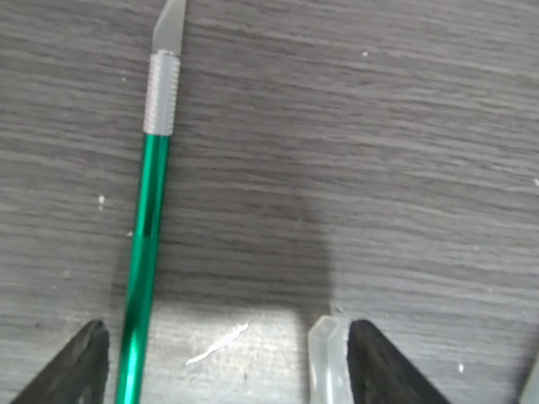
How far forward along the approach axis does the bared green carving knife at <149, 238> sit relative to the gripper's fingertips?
about 1.3 cm
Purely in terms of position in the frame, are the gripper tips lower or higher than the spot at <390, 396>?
higher
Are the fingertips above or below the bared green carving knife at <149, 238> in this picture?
below
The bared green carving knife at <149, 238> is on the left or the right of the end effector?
left
